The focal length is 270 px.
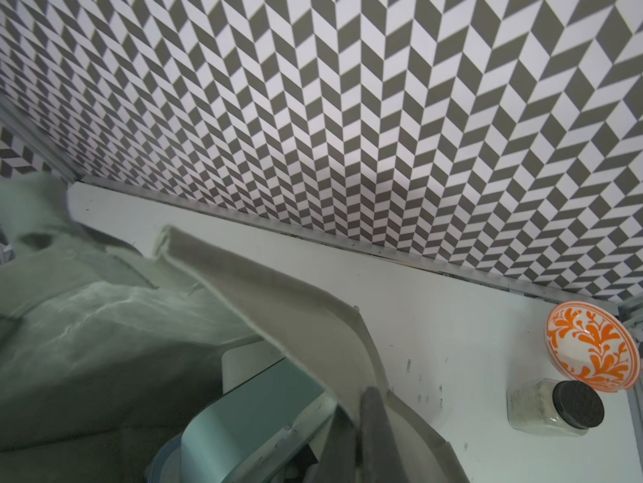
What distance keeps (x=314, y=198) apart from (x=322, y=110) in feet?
0.519

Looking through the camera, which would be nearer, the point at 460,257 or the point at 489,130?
the point at 489,130

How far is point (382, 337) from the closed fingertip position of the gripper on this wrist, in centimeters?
36.8

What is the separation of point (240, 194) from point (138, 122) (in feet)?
0.638

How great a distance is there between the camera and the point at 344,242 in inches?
21.09

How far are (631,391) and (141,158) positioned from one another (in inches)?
35.78

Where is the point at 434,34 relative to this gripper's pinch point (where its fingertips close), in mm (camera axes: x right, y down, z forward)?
(99, -231, 155)

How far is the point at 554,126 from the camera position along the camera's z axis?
27.0cm

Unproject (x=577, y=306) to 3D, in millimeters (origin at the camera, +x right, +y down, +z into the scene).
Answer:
(381, 91, 380)

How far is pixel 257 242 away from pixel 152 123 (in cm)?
25.5

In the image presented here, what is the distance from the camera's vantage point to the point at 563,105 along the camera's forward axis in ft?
0.832

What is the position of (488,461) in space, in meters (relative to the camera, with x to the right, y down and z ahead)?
(0.219, 0.269, 0.338)

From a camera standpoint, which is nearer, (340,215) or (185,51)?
(185,51)

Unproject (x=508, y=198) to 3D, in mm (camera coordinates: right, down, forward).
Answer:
(250, -53, 350)

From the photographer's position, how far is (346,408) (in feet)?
0.260

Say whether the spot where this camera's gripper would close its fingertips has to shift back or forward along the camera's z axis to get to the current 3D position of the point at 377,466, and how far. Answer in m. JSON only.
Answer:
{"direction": "back", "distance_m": 0.036}

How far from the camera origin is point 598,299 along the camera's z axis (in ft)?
1.441

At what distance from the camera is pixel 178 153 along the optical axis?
510 millimetres

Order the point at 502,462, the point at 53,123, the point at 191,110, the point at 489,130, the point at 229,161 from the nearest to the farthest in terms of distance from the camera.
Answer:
the point at 489,130 → the point at 502,462 → the point at 191,110 → the point at 229,161 → the point at 53,123

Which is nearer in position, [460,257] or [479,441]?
[479,441]

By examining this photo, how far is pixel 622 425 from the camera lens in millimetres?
348

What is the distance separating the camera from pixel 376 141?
350mm

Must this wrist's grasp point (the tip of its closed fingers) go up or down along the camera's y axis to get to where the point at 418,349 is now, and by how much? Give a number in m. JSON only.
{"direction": "down", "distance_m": 0.109}

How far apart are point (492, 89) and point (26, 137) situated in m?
0.844

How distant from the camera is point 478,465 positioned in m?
0.336

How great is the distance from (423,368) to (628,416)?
0.284 m

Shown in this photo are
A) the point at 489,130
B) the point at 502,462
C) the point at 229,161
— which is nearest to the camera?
the point at 489,130
